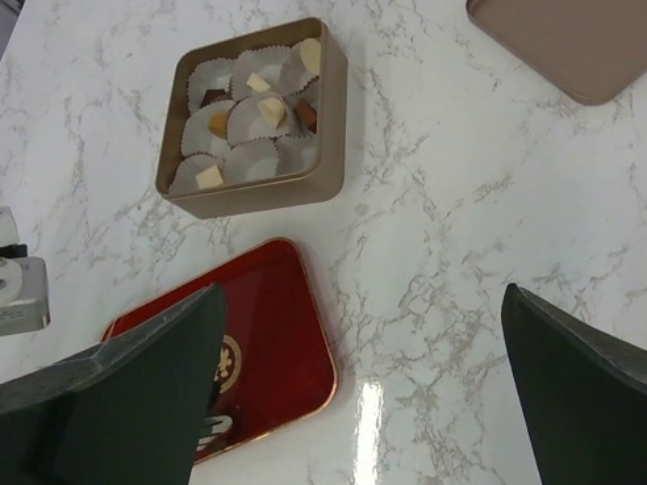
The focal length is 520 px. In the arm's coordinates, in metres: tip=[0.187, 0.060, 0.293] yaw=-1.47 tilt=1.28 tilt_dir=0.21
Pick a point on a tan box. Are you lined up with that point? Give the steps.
Tan box: pixel (318, 183)
Going straight down, the gripper lands at: (496, 387)
Error right in the image ≈ -0.139 m
Error up in the image ≈ 0.186 m
Image right, in the arm's axes = (cos(yaw), sin(yaw)) = (cos(-1.47), sin(-1.47)) = (0.101, -0.995)
Image up, in the arm's axes = (-sin(yaw), cos(yaw)) = (0.995, 0.101)
Move = error right × image right + error up × image up = -0.139 × (0.101, -0.995) + 0.186 × (0.995, 0.101) = (0.171, 0.157) m
New position = tip + move = (0.187, 0.060) + (0.171, 0.157) = (0.358, 0.217) m
Length of the move = √(0.171² + 0.157²) = 0.232 m
Lined up (within 0.02 m)? 0.232 ≥ 0.02, so no
